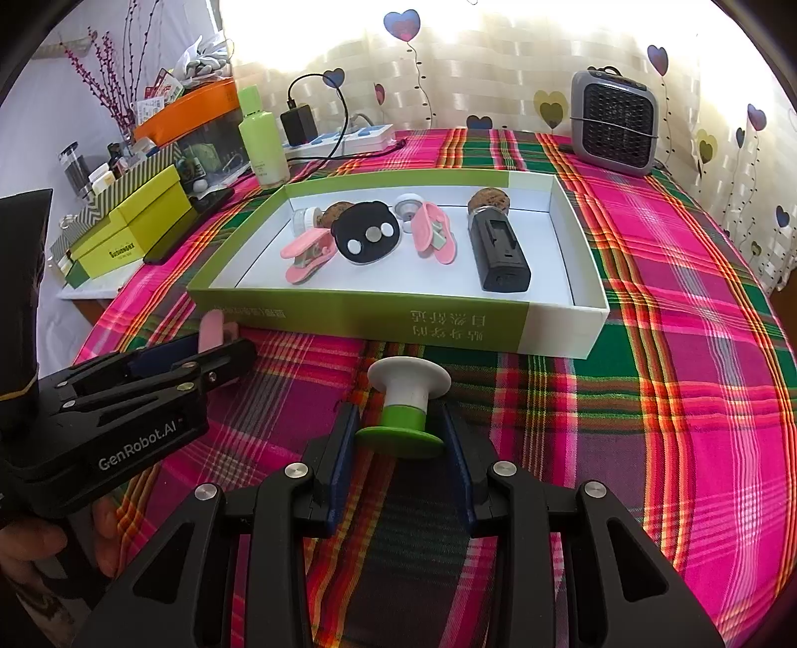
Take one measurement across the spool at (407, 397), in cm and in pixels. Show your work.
Real span ≈ 3.8 cm
Opposite edges: (396, 456), (415, 357)
Apparent span = √((415 − 396)² + (456 − 357)²) = 101 px
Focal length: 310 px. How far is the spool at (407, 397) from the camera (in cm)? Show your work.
Distance from the camera = focal length × real span ÷ apparent span = 310 × 3.8 ÷ 101 = 11.7 cm
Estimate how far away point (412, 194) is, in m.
0.211
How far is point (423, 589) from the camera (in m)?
0.083
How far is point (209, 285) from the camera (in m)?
0.187
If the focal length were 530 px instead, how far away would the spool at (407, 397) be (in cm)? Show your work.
Distance from the camera = focal length × real span ÷ apparent span = 530 × 3.8 ÷ 101 = 19.9 cm
